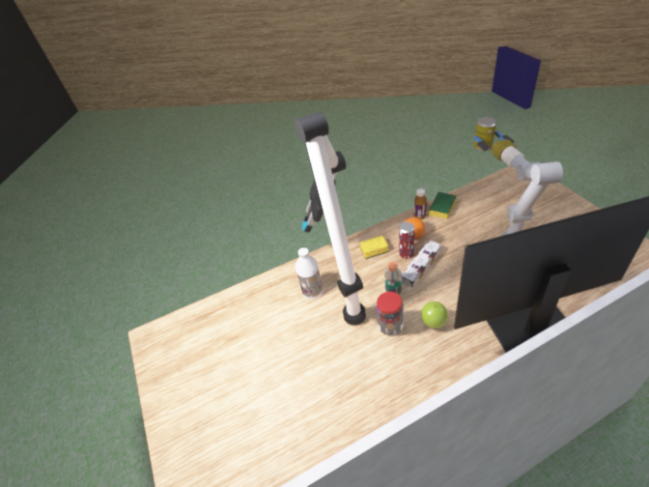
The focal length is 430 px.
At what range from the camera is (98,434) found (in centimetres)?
202.6

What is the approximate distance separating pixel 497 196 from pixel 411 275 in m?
0.56

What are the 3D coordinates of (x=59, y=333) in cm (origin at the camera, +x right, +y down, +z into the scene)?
(-146.2, 50.2, 248.3)

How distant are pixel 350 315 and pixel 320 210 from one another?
0.33 m

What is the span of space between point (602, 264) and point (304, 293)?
2.822 ft

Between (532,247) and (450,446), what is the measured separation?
481 millimetres

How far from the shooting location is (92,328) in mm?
2480

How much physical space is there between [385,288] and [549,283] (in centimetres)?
50.0

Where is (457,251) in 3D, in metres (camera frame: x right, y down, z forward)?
(0.468, 0.029, 1.475)

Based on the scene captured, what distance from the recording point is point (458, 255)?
146.2 cm

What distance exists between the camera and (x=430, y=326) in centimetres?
124.4

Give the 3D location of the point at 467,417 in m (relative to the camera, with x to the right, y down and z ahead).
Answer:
(0.291, 0.353, 0.849)

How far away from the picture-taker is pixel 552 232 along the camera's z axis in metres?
0.94

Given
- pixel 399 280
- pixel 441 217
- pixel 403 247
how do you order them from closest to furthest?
pixel 399 280
pixel 403 247
pixel 441 217

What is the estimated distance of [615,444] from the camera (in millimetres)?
1656

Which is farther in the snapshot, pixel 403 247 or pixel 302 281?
pixel 403 247

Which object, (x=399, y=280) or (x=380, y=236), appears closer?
(x=399, y=280)

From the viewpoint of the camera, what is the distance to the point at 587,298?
4.160 ft

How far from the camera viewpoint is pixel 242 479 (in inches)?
41.45

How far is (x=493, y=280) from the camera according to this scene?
100.8 cm

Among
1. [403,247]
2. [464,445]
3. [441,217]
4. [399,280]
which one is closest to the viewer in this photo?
[464,445]

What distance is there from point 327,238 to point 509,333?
163.9cm
